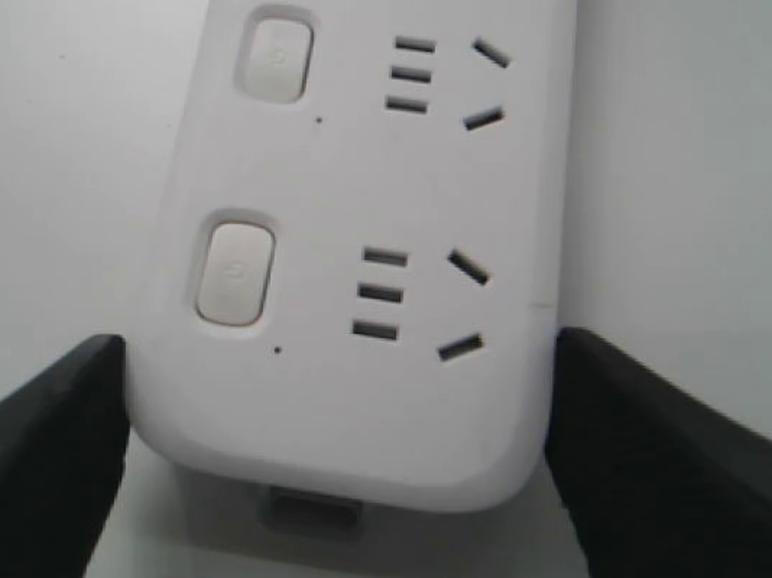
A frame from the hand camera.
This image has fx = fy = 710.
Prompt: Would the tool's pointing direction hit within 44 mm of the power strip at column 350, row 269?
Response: Yes.

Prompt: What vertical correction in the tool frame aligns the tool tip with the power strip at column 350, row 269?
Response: 22 mm up.

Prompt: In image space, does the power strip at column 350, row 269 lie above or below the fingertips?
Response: Above.

